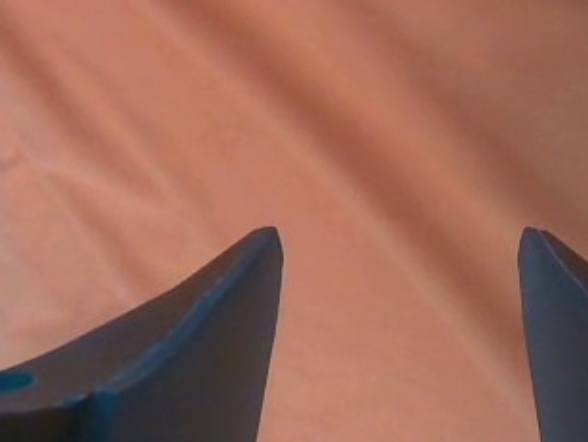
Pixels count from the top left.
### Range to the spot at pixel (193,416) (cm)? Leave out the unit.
9.4

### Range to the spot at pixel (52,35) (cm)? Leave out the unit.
32.3

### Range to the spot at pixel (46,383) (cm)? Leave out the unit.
7.9

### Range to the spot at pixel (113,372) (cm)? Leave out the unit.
8.3

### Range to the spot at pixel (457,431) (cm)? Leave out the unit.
27.1

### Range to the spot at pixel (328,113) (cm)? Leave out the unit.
25.2

